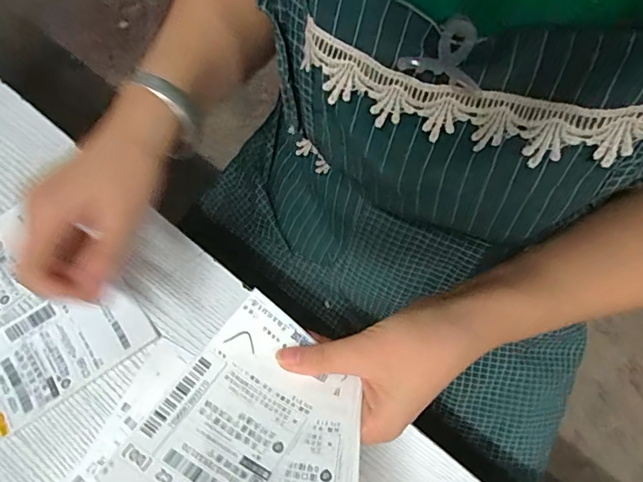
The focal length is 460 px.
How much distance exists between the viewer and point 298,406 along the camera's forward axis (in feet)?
0.809

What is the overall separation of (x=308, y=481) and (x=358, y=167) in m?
0.200

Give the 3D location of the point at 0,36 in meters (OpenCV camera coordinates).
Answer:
(-0.880, -0.549, 1.283)

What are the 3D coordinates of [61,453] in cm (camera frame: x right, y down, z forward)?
(-18.4, 15.0, 29.3)

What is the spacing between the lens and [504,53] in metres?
0.239

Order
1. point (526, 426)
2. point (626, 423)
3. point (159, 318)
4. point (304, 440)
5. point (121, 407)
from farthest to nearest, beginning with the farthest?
point (626, 423), point (526, 426), point (159, 318), point (121, 407), point (304, 440)

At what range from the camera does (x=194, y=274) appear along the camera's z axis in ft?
1.162

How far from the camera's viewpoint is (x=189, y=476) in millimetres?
208

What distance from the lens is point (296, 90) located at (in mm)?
310

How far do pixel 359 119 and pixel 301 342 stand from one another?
13.2 centimetres

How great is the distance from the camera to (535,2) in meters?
0.223

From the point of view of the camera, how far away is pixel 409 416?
0.247 meters

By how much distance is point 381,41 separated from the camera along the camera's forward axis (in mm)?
247

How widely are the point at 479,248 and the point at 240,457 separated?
0.253 metres

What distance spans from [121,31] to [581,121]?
4.502 ft

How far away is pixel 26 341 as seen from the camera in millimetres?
324

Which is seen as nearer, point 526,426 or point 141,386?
point 141,386

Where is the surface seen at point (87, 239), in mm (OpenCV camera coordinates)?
(-140, 0, 267)

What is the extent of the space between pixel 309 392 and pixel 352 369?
0.029 m

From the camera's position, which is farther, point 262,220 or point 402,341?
point 262,220

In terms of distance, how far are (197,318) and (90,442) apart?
0.381 feet

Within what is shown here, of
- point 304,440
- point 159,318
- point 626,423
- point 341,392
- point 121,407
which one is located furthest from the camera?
point 626,423

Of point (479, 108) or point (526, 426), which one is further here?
point (526, 426)
